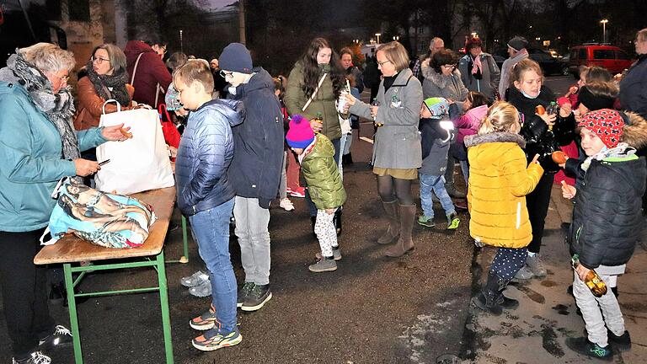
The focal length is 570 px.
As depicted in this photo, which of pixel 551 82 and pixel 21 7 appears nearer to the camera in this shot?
pixel 21 7

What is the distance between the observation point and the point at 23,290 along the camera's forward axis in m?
3.66

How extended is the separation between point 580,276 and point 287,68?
102 ft

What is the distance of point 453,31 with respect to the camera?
53.5 meters

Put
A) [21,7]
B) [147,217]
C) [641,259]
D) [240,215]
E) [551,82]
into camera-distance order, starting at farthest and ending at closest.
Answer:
[551,82] > [21,7] > [641,259] > [240,215] > [147,217]

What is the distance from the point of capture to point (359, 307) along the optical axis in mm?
4609

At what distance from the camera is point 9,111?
337 cm

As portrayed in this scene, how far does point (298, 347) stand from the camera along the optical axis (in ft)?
13.1

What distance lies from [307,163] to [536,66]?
209cm

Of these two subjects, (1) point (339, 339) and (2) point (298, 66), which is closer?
(1) point (339, 339)

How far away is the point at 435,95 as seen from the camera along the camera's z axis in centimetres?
661

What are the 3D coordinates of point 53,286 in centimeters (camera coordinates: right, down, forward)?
(-230, 89, 484)

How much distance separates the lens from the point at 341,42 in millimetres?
43281

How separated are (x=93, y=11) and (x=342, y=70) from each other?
27642 millimetres

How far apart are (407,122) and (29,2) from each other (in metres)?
15.8

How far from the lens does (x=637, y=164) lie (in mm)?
3518

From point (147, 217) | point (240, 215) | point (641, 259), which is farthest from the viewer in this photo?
point (641, 259)

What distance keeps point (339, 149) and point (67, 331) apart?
3257mm

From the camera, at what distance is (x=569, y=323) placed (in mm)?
4242

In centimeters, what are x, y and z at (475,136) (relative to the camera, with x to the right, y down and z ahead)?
(114, -34, 425)

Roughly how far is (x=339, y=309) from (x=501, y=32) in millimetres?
52934

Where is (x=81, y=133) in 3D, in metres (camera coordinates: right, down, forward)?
(-1.84, -0.37, 4.32)

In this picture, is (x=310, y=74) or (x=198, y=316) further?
(x=310, y=74)
